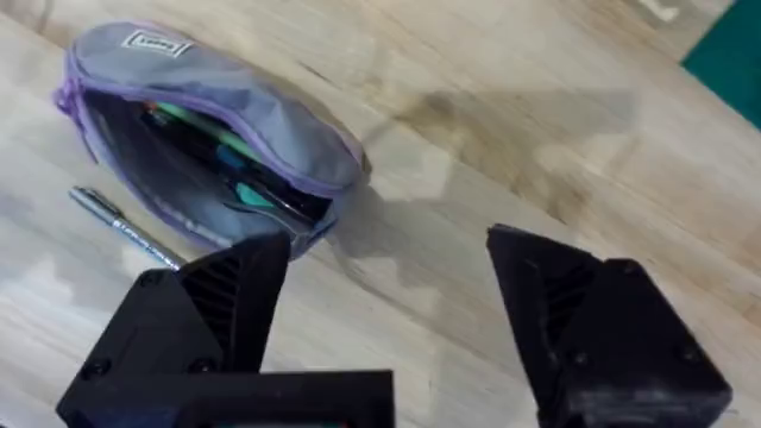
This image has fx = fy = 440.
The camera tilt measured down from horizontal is 77°.
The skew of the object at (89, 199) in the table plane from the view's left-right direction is 38°.
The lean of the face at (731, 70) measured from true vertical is 88°.
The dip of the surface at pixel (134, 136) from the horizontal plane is 89°.
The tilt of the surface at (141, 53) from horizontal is 51°.
